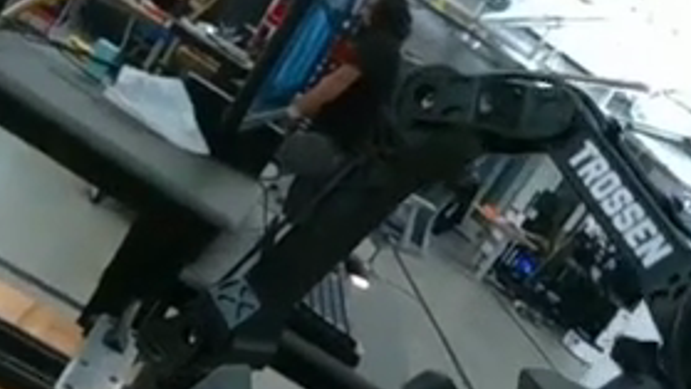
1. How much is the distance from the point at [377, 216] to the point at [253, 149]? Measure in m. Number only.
0.628
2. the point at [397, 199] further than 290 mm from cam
Yes.
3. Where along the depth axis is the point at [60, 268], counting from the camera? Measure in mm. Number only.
3023
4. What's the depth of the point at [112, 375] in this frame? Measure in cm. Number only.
71.7
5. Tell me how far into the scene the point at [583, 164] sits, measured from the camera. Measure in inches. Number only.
21.1
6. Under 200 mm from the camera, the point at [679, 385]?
No.
